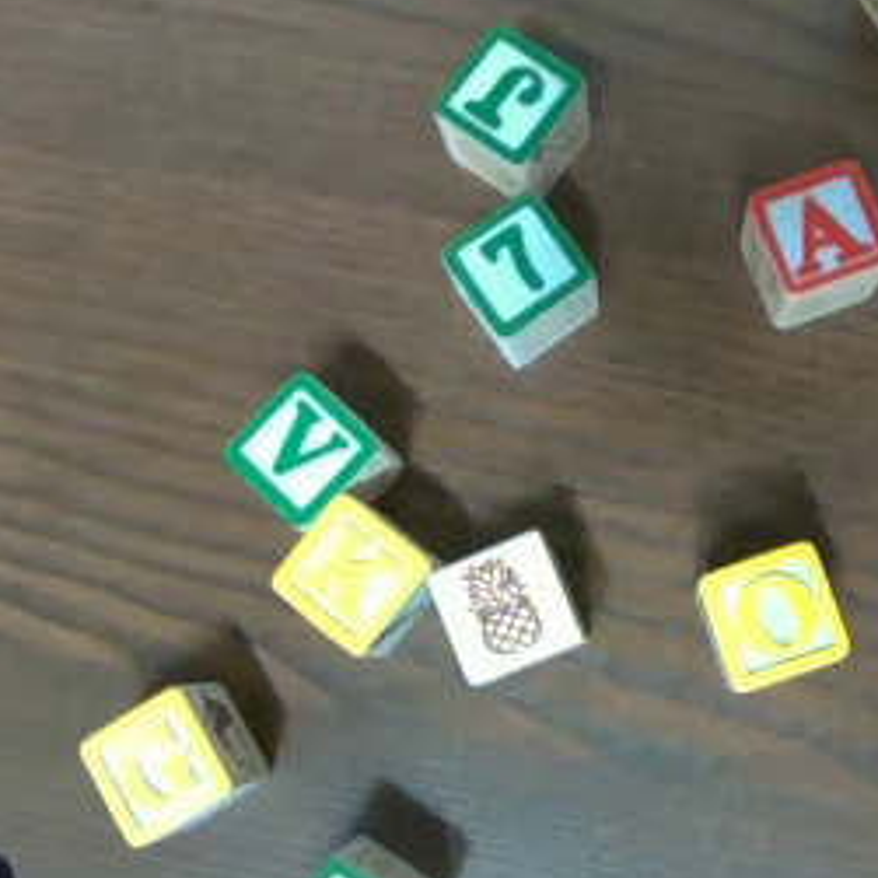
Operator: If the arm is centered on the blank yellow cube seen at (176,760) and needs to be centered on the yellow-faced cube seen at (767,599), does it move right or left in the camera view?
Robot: right
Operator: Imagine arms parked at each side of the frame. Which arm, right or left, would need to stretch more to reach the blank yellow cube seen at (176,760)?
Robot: right
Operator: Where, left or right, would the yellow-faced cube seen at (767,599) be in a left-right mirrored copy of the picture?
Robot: left
